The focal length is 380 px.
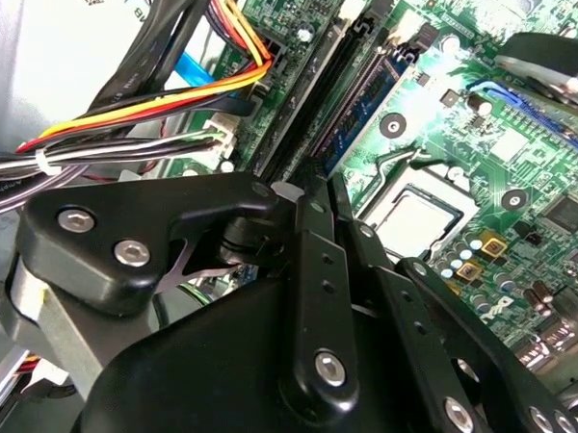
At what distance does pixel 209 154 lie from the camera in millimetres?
154

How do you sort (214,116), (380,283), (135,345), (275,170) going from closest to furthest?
(135,345)
(380,283)
(214,116)
(275,170)

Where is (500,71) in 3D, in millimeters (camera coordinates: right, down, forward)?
(88, -60, 156)

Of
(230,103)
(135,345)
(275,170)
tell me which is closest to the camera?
(135,345)

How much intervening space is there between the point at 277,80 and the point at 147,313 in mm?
118

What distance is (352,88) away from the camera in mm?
159

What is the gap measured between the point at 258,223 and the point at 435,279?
59mm

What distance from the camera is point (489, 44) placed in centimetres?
15.2

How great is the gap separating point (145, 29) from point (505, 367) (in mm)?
126

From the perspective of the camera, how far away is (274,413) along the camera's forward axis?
6.1 centimetres

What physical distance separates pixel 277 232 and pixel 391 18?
9.9 centimetres

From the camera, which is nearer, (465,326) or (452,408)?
(452,408)

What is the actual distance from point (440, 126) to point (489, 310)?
0.389 ft

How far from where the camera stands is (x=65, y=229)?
0.233ft

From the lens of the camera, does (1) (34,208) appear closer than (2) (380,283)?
Yes

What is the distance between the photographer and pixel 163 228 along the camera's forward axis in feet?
0.28

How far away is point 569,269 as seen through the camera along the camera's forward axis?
0.21 metres

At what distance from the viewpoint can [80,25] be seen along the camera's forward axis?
6.67 inches

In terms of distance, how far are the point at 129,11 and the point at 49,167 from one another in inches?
2.23

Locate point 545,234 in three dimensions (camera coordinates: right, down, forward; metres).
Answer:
(0.135, 0.009, 0.199)

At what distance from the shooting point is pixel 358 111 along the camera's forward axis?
6.30 inches

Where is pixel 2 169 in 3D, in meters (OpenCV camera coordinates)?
(-0.093, -0.015, 0.122)

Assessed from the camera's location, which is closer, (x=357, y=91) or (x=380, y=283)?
(x=380, y=283)
